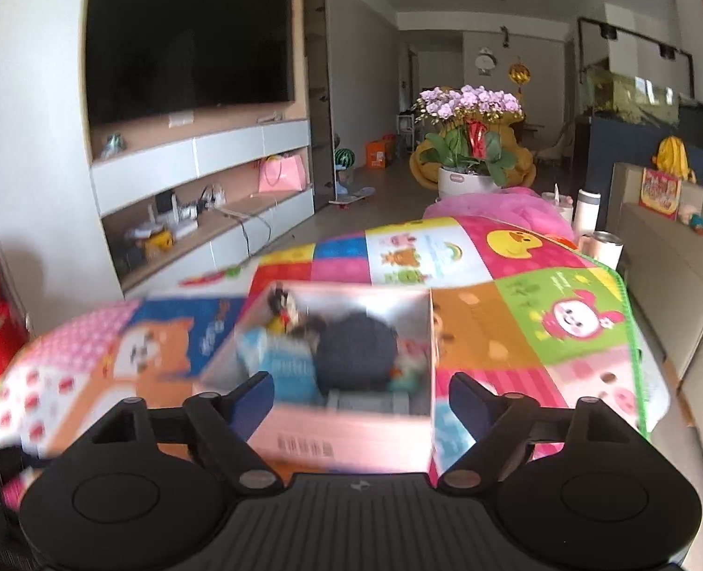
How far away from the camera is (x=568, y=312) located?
0.433 metres

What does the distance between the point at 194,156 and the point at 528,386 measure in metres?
1.600

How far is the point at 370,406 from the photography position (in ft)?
0.937

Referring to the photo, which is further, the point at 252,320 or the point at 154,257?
the point at 154,257

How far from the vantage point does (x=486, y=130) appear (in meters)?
1.095

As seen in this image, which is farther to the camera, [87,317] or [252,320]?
[87,317]

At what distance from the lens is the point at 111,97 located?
3.299 ft

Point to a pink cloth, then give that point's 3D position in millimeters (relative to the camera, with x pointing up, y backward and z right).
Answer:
(495, 204), at (200, -785, 350)

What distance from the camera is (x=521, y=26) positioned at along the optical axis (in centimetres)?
359.9

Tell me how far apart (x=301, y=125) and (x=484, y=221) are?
1.907 metres

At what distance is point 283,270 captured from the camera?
0.586 metres

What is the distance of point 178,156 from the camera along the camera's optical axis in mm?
1341

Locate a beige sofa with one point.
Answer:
[671, 298]

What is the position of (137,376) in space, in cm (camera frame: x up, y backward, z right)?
(-11.2, -36.4, -26.8)

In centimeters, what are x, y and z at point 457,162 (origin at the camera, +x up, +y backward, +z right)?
(45.0, -117.2, 38.1)

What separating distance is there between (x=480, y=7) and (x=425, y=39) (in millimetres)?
1176

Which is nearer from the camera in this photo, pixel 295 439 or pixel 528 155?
pixel 295 439

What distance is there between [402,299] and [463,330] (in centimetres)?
10.7

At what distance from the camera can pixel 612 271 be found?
0.494 metres
